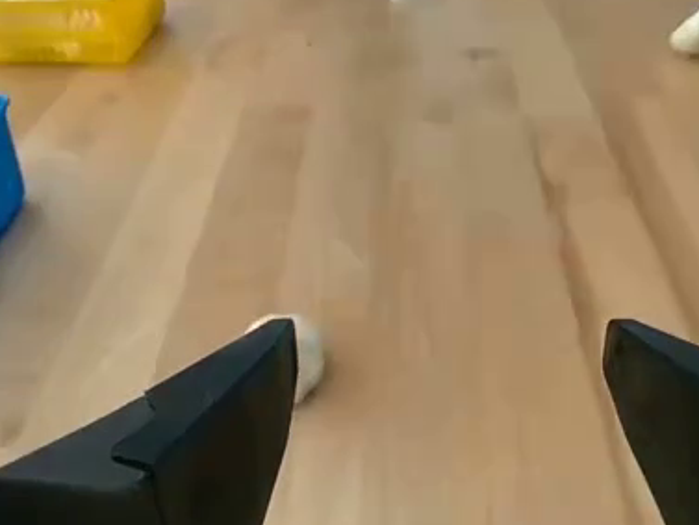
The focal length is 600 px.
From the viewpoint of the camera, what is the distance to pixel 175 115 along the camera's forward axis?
0.414 meters

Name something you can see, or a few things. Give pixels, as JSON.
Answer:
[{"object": "bulb", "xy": [301, 358]}]

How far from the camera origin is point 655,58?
422mm

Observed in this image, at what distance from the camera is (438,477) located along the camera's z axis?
22.2 centimetres

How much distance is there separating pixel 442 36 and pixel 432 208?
0.209 meters

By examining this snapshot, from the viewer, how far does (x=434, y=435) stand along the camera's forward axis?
0.766 feet

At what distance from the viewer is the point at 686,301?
267 millimetres

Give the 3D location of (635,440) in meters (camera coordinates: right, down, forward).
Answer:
(0.046, 0.029, 0.094)

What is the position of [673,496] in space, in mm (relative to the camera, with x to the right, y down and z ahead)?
(47, 34, 83)

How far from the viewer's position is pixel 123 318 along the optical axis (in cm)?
29.1

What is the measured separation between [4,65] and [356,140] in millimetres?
305

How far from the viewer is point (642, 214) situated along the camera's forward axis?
0.310 meters

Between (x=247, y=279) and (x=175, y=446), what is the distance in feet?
0.788

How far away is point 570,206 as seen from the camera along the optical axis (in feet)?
1.045

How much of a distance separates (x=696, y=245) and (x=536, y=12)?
286 millimetres

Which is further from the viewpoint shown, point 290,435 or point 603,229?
point 603,229

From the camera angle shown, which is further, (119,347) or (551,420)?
(119,347)
